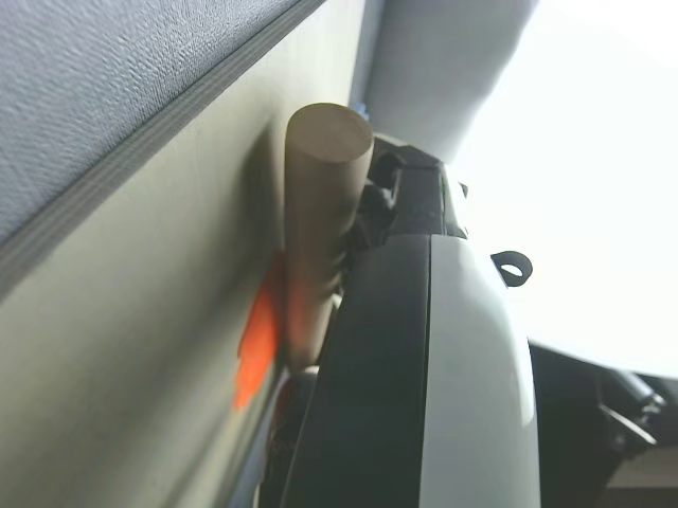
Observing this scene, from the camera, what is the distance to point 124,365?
0.080 metres

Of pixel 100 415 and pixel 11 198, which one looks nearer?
pixel 11 198

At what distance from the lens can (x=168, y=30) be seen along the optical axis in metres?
0.067

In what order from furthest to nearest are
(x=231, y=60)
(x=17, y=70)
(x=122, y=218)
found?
(x=231, y=60)
(x=122, y=218)
(x=17, y=70)

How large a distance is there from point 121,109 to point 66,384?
52 mm

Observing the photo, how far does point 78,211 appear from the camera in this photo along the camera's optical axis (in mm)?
58

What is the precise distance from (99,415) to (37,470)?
0.015m

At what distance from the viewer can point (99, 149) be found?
0.062m

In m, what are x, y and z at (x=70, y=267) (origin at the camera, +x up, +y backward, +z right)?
(0.001, -0.057, -0.049)

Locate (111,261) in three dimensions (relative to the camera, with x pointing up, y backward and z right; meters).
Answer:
(0.002, -0.067, -0.048)

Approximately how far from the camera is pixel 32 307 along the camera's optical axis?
5.3 centimetres

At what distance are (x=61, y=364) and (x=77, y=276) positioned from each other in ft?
0.055

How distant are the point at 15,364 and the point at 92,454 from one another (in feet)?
0.127

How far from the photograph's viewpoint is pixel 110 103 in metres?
0.061

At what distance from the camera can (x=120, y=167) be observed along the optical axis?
0.065 m

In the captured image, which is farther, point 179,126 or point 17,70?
point 179,126

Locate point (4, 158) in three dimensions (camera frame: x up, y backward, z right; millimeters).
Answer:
(16, -47, -50)

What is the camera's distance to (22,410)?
0.056 meters

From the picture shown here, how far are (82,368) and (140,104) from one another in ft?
0.174

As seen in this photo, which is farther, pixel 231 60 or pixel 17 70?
pixel 231 60

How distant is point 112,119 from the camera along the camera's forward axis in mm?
62

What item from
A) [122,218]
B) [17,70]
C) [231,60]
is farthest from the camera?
[231,60]
